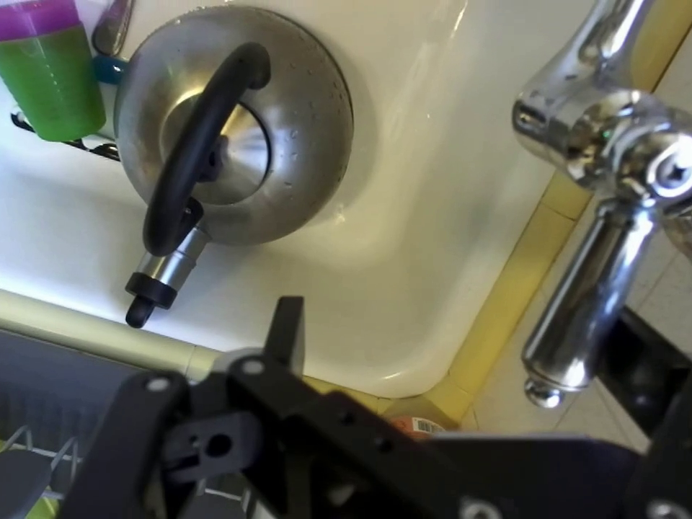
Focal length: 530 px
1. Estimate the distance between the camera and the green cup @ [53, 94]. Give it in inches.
16.8 in
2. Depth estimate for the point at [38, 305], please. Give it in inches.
15.5 in
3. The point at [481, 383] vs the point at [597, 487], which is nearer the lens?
the point at [597, 487]
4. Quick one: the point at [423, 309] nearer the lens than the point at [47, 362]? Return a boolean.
false
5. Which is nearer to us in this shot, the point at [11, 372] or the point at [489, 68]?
the point at [11, 372]
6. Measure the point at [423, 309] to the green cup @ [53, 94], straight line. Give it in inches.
13.7 in
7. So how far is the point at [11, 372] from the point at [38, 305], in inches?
2.0 in
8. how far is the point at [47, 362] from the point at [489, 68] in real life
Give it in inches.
16.0 in
